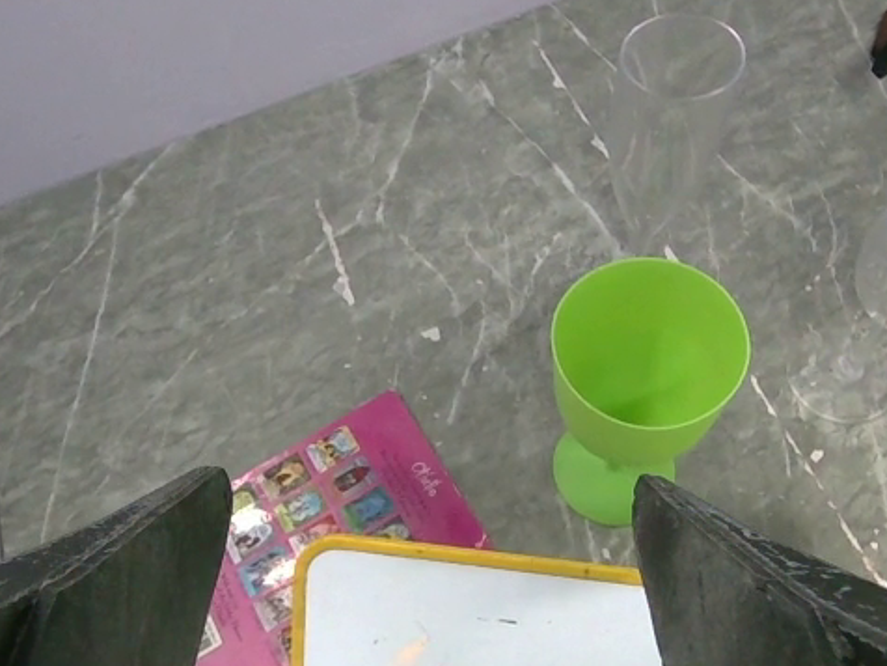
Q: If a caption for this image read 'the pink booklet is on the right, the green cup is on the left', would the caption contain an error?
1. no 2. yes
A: 2
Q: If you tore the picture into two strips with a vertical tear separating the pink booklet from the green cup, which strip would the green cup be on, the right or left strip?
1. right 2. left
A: 1
